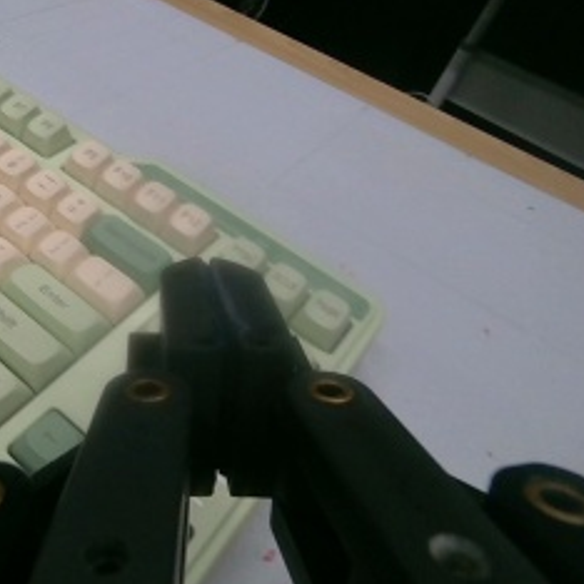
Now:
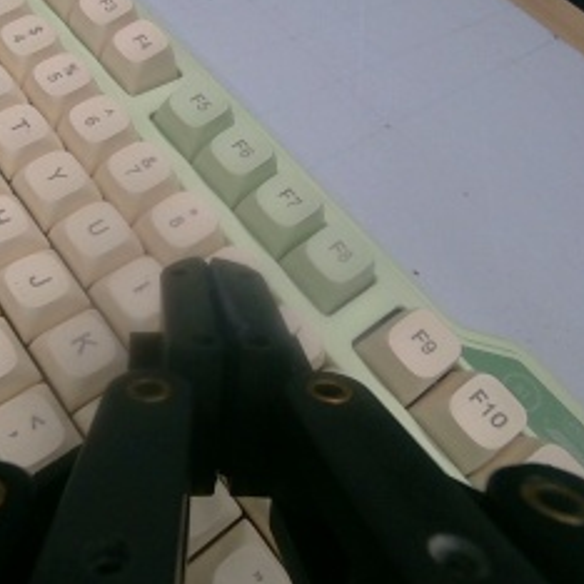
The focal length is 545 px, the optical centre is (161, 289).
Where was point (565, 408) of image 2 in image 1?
[179, 180]
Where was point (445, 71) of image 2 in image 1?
[161, 64]
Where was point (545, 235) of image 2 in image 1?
[221, 138]
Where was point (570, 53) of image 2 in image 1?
[248, 48]
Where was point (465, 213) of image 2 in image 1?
[169, 132]
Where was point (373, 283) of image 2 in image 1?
[74, 143]
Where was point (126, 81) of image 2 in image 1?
out of view
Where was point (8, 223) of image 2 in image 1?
out of view
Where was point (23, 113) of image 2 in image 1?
out of view
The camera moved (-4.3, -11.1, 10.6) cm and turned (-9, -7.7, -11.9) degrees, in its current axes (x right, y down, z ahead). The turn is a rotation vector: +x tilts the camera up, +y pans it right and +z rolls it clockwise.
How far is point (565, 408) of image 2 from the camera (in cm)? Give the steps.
Match in image 1: (179, 180)
Lens distortion: small
Corrected for the turn = (179, 180) rotated by (9, 7.7, 11.9) degrees = (288, 100)
Shift in y = 100 - 408 = -308 px
Pixels from centre = 100 - 289 = -189 px
Depth = (focal length * move down - pixels from centre * move ahead) / shift = (545 * (-11.1) - (-189) * 10.6) / (-308) = (-6049.5 - (-2003.4)) / (-308) = -4046.1 / (-308) = 13.1 cm
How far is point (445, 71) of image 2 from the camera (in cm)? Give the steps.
Match in image 1: (161, 64)
Lens distortion: small
Corrected for the turn = (161, 64) rotated by (9, 7.7, 11.9) degrees = (298, -35)
Shift in x = 298 - 445 = -147 px
Pixels from centre = 298 - 161 = 137 px
Depth = (focal length * move right - pixels from centre * move ahead) / shift = (545 * (-4.3) - 137 * 10.6) / (-147) = (-2343.5 - 1452.2) / (-147) = -3795.7 / (-147) = 25.8 cm
